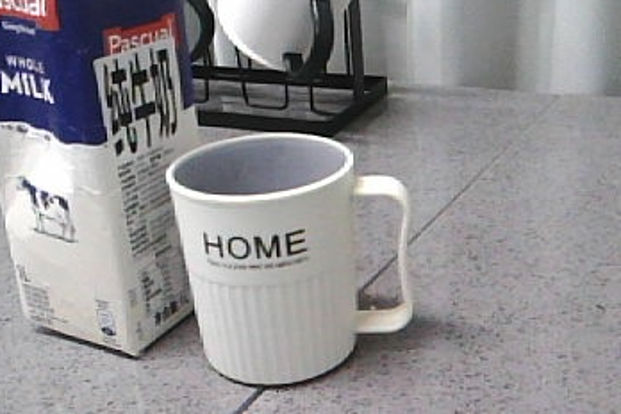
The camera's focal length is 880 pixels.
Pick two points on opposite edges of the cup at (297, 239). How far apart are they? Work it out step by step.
Real size ≈ 11.4 cm
Edges: (275, 134), (326, 370)
Apparent size = √((326 − 275)² + (370 − 134)²) = 241 px
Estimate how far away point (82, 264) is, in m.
0.41
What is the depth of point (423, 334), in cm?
43.6
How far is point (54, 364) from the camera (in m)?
0.43
